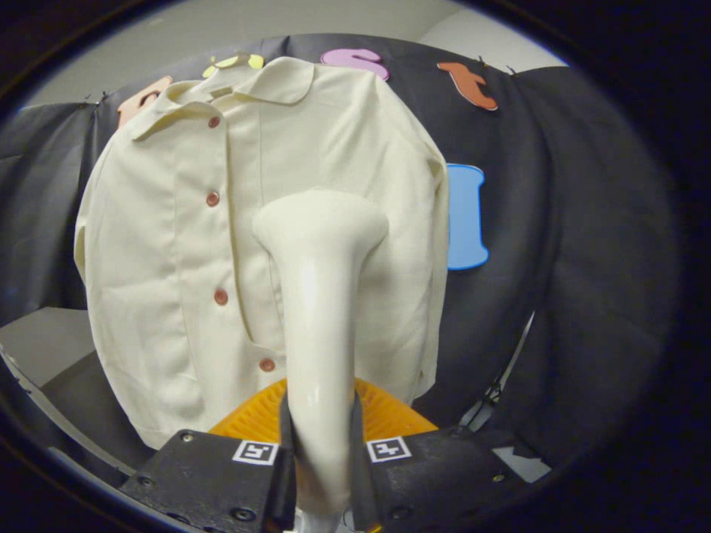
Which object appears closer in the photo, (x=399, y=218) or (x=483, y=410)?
(x=399, y=218)

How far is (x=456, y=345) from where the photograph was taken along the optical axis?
59.3 centimetres

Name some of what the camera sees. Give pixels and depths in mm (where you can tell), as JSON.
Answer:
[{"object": "cream button-up shirt", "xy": [170, 246], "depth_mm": 175}, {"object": "white wall", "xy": [259, 20]}, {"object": "cream garment steamer", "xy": [319, 298]}, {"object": "thin cord", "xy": [493, 395]}]

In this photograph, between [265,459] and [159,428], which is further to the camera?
[159,428]

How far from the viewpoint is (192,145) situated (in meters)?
0.171

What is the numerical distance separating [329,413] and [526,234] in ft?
2.161

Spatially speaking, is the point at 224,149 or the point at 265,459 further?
the point at 224,149

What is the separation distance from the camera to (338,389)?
0.329ft

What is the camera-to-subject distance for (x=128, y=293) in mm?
168

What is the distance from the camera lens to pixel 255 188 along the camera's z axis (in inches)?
7.30

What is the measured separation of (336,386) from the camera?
10.1 centimetres

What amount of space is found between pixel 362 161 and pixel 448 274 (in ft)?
1.411

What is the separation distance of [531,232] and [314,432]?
68.3cm

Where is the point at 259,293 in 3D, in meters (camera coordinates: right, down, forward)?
(-0.080, 0.025, 0.194)

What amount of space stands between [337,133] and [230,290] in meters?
0.193

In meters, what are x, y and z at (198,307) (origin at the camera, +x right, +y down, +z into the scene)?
(-0.139, 0.041, 0.184)

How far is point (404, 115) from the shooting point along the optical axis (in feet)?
0.696

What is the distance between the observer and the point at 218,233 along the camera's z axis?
0.178 metres
